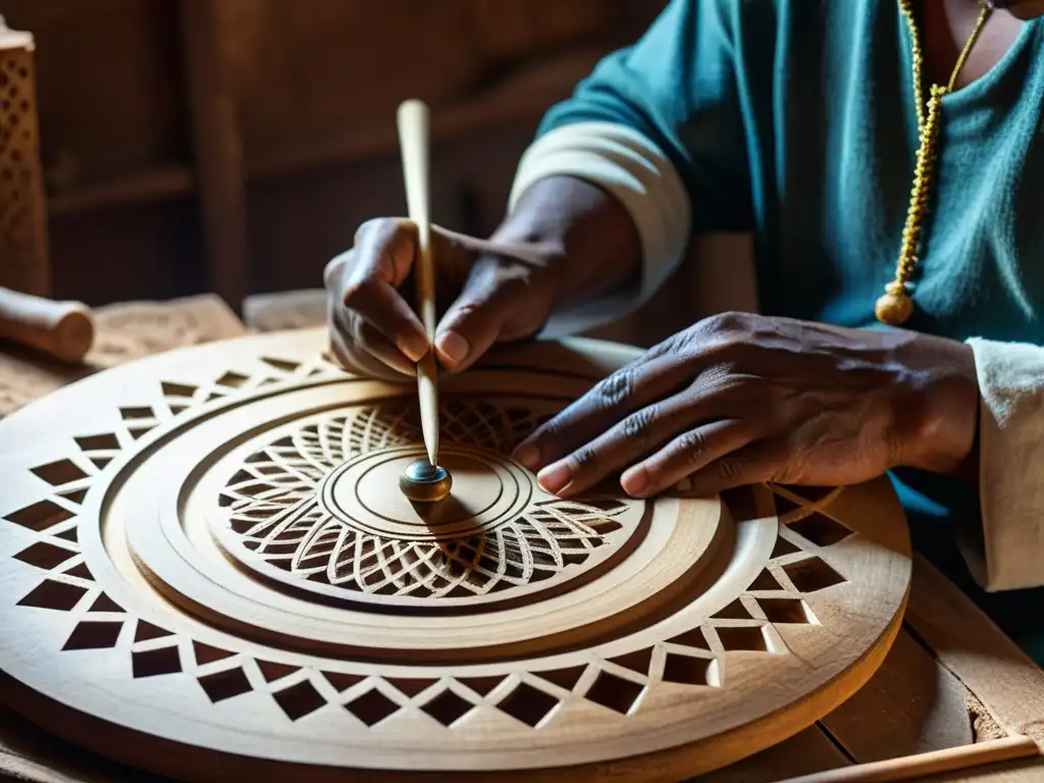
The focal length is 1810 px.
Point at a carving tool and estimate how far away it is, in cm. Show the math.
Position in the image: (419, 213)
Edges: (416, 100), (431, 502)
Size in the image = sqrt((431 - 416)^2 + (502 - 100)^2) = 402 px
Actual size ≈ 16.8 cm
Distance from the camera = focal length * actual size / size in the image = 1810 * 16.8 / 402 = 75.6 cm
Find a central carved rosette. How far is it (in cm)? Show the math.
Position in the image: (404, 540)
Edges: (222, 493), (636, 525)
Size in the image = sqrt((636 - 222)^2 + (525 - 493)^2) = 415 px
Actual size ≈ 15.2 cm
Distance from the camera = focal length * actual size / size in the image = 1810 * 15.2 / 415 = 66.3 cm
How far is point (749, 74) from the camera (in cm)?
82.4
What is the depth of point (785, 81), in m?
0.805
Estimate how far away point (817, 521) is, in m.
0.692
